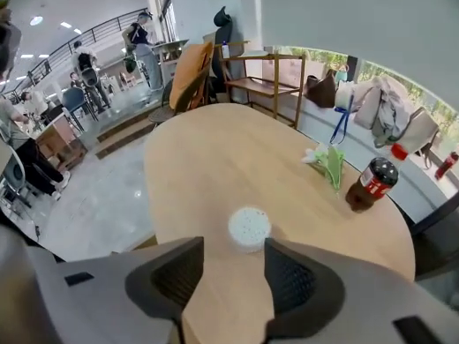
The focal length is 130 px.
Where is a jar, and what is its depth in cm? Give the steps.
Location: (249, 228)
Edge pixels: (229, 234), (269, 224)
Apparent size = √((269 − 229)² + (234 − 224)²) = 41 px
True size ≈ 5.7 cm
Depth = focal length × true size ÷ apparent size = 130 × 5.7 ÷ 41 = 18.1 cm
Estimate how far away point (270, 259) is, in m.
0.085
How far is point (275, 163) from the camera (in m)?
0.341
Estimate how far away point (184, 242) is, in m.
0.088
